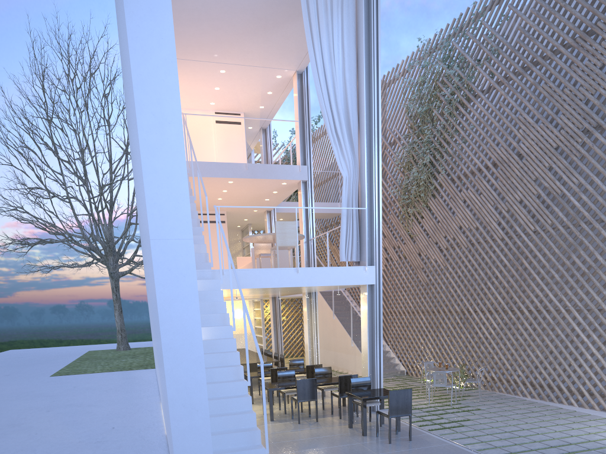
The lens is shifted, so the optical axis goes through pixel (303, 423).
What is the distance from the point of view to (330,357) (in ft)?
26.7

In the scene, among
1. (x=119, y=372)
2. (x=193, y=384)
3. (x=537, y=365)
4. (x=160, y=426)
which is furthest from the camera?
(x=119, y=372)

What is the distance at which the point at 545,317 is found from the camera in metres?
4.95

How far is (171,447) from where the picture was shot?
114 inches

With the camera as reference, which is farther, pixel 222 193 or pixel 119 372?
pixel 119 372

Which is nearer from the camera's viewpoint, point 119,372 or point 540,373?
point 540,373

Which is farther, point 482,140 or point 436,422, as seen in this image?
point 482,140

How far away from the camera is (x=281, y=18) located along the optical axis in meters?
4.63

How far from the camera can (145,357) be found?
12.0m

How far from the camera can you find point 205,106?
6.55 meters

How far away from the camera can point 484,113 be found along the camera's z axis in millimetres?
5236

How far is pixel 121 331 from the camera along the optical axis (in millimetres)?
14776

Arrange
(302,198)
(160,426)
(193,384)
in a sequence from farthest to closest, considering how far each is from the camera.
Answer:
(302,198) → (160,426) → (193,384)

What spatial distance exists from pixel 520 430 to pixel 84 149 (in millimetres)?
12954

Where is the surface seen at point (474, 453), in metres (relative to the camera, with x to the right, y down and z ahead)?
(1.20, 0.22, 3.40)

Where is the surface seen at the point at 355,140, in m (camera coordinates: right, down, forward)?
(0.47, -2.51, 4.33)

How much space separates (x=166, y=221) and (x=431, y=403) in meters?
3.62

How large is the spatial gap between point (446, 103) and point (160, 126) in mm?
4951

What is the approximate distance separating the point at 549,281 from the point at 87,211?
13.0 meters

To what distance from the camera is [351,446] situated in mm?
3707

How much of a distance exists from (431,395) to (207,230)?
4466 mm

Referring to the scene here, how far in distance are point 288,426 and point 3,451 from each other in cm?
240

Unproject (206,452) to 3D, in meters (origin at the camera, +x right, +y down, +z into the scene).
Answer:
(-0.49, 0.15, 2.47)
